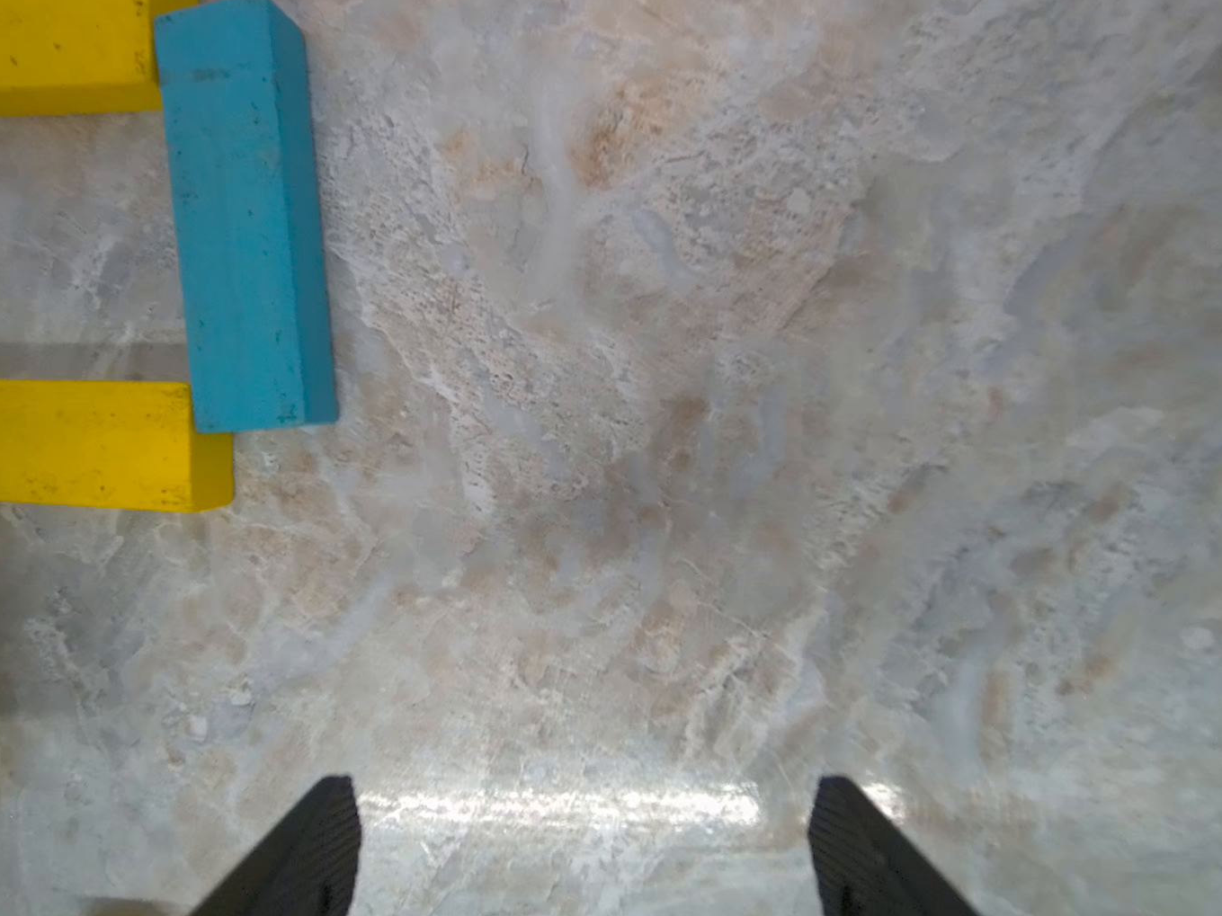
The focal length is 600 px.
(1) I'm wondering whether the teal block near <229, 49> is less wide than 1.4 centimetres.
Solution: No
